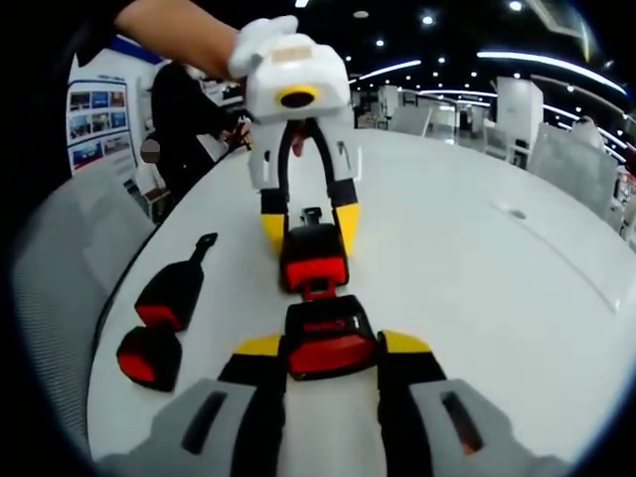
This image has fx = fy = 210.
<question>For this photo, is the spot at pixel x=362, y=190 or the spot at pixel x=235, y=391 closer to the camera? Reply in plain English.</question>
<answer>Should be the spot at pixel x=235, y=391.</answer>
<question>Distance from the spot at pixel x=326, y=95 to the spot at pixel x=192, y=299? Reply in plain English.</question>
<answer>They're about 188 mm apart.</answer>
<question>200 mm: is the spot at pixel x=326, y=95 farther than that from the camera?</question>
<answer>Nope.</answer>
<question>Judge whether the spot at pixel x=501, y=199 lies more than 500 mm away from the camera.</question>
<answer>Nope.</answer>
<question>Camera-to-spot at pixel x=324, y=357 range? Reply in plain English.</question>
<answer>About 97 mm from the camera.</answer>
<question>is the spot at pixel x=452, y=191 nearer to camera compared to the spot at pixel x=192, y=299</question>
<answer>Nope.</answer>
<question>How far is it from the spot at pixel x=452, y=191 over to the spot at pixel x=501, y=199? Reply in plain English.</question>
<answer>Estimated: 112 mm.</answer>
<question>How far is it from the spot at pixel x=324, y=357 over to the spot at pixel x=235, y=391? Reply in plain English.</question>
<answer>Close to 53 mm.</answer>
